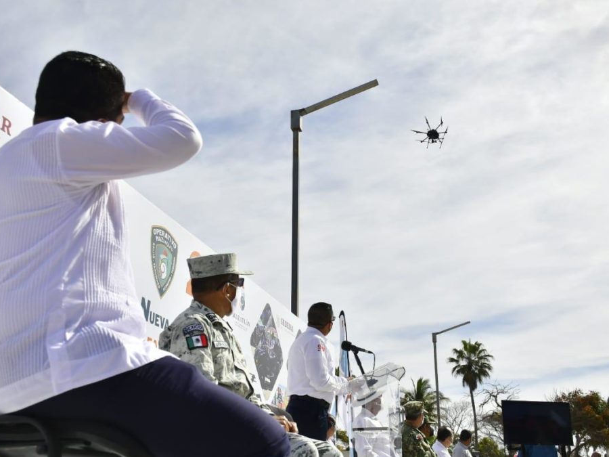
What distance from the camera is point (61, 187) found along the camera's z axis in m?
1.67

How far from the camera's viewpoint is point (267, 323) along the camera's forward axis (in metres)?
8.41

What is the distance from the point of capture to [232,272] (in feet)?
13.8

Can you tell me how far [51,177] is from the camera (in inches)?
65.2

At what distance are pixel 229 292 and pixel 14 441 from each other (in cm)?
260

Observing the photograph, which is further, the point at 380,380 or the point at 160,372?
the point at 380,380

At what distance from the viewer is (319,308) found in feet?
21.9

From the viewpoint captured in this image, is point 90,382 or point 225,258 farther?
point 225,258

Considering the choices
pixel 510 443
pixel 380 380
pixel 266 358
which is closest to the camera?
pixel 380 380

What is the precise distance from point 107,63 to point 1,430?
3.11 feet

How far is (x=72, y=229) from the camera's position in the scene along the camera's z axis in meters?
1.64

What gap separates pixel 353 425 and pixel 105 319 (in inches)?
201

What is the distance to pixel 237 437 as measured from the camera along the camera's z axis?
1.57 meters

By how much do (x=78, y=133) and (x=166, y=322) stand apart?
419 centimetres

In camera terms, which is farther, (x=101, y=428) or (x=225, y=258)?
(x=225, y=258)

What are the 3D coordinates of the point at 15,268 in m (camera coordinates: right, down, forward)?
(-0.66, 0.09, 1.60)

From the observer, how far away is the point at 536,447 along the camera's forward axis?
42.5 ft

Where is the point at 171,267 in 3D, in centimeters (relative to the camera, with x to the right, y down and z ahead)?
(-109, 32, 574)

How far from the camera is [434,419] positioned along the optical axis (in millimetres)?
53137

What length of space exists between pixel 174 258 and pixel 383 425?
2489mm

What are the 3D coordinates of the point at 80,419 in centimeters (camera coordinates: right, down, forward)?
(-49, 42, 153)

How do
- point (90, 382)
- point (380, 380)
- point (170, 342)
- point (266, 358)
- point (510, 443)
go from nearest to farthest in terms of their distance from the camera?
point (90, 382) → point (170, 342) → point (380, 380) → point (266, 358) → point (510, 443)

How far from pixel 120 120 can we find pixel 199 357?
5.72 feet
